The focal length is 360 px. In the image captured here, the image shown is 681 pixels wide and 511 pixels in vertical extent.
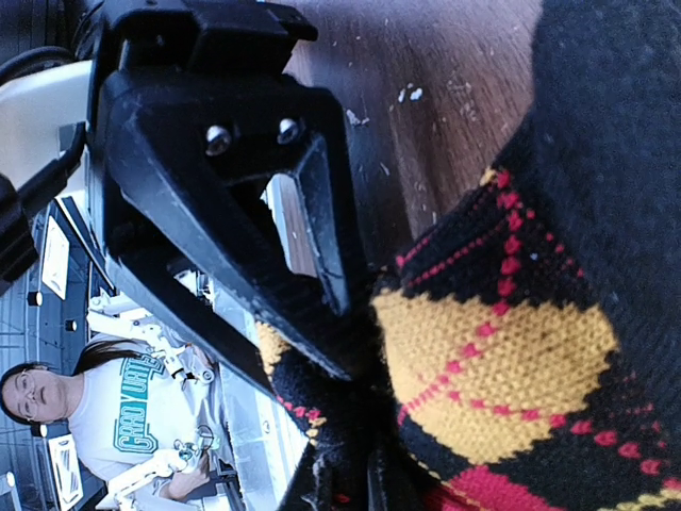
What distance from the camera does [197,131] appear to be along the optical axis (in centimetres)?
6.9

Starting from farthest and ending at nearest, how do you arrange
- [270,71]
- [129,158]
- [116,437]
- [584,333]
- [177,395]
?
1. [177,395]
2. [116,437]
3. [270,71]
4. [129,158]
5. [584,333]

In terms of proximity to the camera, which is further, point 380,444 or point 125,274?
point 125,274

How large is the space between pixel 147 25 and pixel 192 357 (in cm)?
111.4

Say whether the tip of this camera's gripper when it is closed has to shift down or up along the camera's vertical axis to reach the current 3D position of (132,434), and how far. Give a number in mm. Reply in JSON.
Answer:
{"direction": "down", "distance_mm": 447}

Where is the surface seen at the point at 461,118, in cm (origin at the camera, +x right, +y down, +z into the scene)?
(2.5, -2.9, 7.2)

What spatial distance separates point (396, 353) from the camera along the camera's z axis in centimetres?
6.7

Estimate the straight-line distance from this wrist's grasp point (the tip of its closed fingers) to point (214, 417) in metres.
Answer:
1.021

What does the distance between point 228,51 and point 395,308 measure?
7.5cm

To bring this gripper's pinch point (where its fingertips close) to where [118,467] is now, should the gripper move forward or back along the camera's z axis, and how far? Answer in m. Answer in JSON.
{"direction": "forward", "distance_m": 0.622}

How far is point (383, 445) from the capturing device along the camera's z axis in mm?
76

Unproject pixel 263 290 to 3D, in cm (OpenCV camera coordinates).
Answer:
(-1.7, 0.8, 7.3)

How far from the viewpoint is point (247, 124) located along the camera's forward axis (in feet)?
0.266

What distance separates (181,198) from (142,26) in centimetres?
4.3

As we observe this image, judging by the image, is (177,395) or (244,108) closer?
(244,108)

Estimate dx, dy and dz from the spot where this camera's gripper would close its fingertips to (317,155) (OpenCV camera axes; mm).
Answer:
(-9, -82, 6)

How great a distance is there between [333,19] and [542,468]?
0.525 ft

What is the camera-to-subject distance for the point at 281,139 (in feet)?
0.301

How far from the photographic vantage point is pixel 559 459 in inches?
1.70

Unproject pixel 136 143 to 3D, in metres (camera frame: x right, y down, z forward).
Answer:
(-0.041, -0.022, 0.061)

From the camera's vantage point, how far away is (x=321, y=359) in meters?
0.077

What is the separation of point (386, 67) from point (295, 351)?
83 millimetres

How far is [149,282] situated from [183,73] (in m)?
0.063

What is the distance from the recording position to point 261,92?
0.083 m

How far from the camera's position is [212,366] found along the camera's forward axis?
1003mm

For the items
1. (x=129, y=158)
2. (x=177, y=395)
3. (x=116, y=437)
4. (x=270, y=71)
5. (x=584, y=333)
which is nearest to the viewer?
(x=584, y=333)

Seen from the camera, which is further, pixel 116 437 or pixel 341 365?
pixel 116 437
